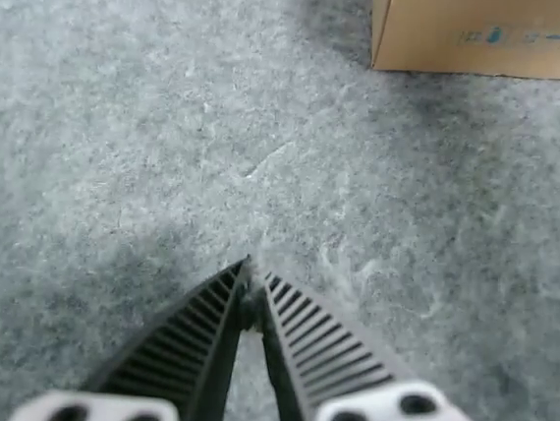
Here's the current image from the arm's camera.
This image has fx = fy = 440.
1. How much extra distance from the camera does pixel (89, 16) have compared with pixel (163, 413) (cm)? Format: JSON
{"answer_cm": 16.1}
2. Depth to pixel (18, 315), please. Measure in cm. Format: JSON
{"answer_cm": 17.8}
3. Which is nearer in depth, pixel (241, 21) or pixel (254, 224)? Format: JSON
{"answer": "pixel (254, 224)"}
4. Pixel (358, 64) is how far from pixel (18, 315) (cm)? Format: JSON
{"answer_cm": 18.3}
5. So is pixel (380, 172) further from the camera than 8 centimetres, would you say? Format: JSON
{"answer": true}
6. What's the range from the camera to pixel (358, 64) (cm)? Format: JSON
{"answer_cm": 21.1}
